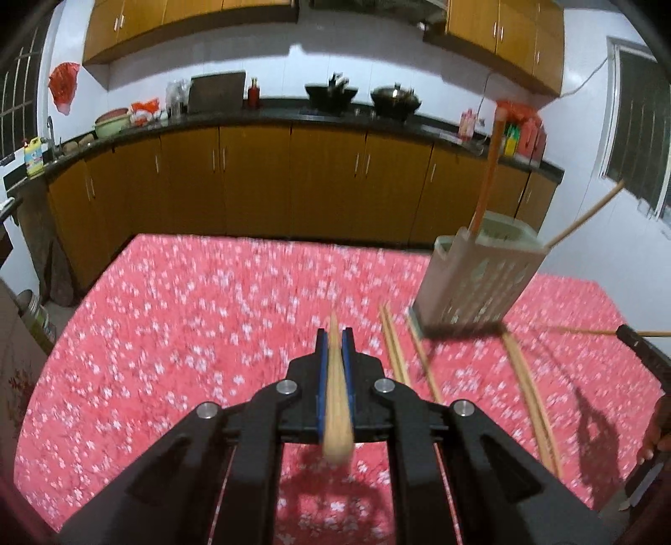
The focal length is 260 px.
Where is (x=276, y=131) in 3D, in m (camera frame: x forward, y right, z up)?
(1.102, -0.282, 0.694)

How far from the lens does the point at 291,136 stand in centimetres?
112.4

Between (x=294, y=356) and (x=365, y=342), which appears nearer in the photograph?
(x=294, y=356)

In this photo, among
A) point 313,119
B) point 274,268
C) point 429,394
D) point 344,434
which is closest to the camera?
point 344,434

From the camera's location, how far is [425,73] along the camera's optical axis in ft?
4.38

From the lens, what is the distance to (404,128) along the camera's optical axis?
115.0 centimetres

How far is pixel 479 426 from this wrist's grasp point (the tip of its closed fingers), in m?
0.09

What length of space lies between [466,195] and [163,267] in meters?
1.56

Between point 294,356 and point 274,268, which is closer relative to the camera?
point 294,356

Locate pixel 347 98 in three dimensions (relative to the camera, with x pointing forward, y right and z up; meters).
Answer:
(1.203, 0.073, 0.981)

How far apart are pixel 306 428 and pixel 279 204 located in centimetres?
139.1

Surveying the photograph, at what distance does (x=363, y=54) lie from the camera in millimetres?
1255

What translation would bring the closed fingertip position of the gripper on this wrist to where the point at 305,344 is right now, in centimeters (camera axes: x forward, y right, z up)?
(13.2, -3.0, -4.0)

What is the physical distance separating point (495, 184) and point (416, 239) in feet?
2.14

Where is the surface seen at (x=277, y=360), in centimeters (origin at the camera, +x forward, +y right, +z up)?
(24.2, -5.7, -8.7)

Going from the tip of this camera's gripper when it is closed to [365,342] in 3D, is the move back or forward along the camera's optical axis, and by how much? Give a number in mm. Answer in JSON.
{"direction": "forward", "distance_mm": 145}

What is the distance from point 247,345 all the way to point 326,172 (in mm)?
1176

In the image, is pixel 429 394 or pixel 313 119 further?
pixel 313 119

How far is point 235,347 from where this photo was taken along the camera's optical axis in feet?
0.81

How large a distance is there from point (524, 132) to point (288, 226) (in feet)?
5.97

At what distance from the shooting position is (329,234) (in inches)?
59.47

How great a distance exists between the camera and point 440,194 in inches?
53.89

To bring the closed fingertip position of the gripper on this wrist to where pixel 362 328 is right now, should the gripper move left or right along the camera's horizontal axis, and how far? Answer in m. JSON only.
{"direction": "right", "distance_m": 0.032}

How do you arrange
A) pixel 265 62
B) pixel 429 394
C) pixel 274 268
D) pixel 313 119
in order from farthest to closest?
pixel 265 62 → pixel 313 119 → pixel 274 268 → pixel 429 394

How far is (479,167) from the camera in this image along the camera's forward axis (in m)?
1.25

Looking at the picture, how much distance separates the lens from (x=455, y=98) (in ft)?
4.73

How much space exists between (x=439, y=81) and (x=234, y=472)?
2.11 metres
